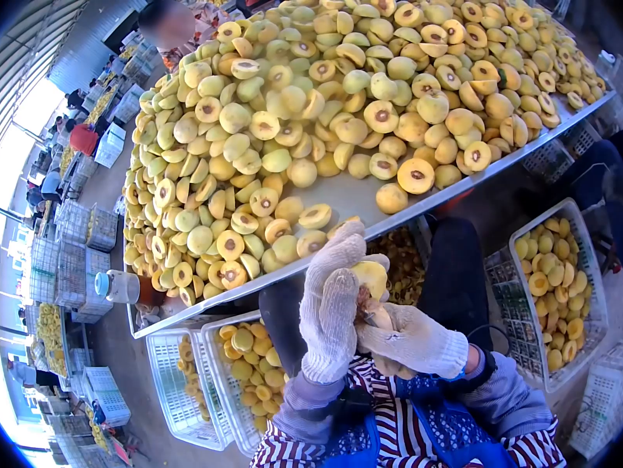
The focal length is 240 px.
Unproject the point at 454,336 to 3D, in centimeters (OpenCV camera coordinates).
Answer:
(15.2, 10.9, 20.5)

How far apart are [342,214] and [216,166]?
0.323 m

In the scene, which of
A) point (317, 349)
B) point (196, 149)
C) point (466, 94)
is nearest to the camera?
point (317, 349)

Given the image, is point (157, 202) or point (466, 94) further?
point (157, 202)

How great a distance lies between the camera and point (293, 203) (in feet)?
1.842

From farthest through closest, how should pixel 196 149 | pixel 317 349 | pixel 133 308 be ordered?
pixel 133 308 → pixel 196 149 → pixel 317 349

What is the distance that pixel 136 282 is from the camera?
56.9 cm

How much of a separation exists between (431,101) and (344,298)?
420 millimetres

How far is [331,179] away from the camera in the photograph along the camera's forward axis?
0.568 metres

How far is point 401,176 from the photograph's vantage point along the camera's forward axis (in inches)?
18.38

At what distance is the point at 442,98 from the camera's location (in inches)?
14.58

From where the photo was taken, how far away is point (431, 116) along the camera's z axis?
1.335ft

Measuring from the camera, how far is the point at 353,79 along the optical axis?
424mm

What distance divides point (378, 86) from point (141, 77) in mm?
4727

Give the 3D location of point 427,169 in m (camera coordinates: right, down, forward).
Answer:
(0.238, -0.131, 0.440)

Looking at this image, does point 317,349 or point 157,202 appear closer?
point 317,349

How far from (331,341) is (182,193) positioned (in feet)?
1.678

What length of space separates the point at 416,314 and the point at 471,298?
242 mm

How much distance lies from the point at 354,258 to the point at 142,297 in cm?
78.4

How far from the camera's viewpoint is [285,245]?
0.506m

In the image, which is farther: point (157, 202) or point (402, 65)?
point (157, 202)

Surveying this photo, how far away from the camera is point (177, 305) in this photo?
643 mm

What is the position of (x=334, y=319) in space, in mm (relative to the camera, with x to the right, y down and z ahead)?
(20, 74, 197)
